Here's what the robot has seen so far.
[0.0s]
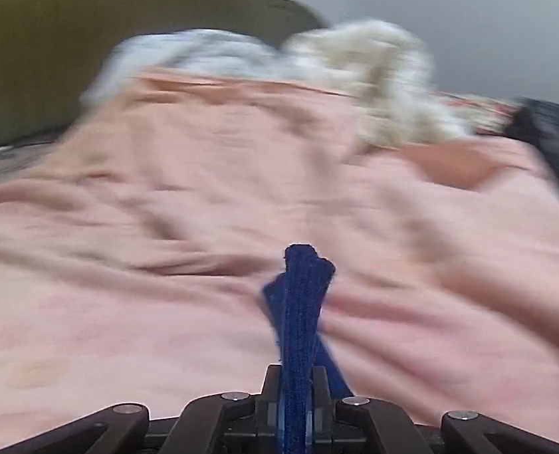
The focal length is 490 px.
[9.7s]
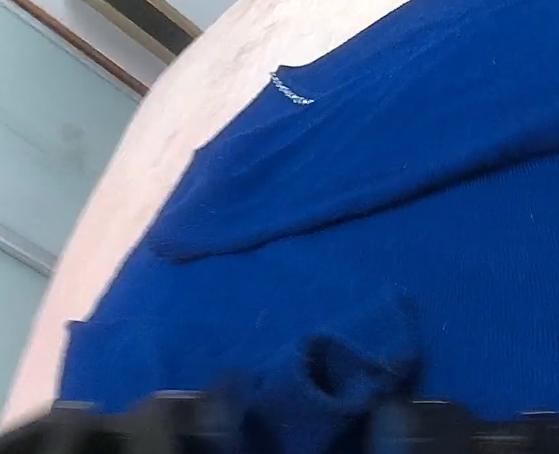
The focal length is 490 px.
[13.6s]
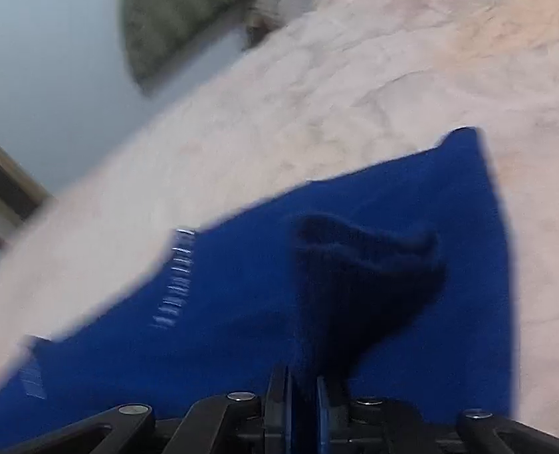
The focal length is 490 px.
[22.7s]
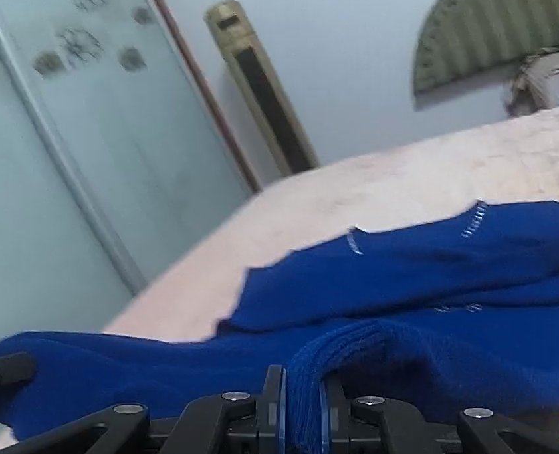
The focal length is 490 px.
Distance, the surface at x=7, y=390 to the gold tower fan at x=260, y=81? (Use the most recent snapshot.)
They're about 143.0 cm apart.
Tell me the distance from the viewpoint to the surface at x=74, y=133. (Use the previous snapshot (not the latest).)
140.4 cm.
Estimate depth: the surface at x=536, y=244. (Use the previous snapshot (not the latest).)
About 15.9 cm from the camera.
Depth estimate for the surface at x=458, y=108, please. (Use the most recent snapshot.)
About 162.8 cm from the camera.
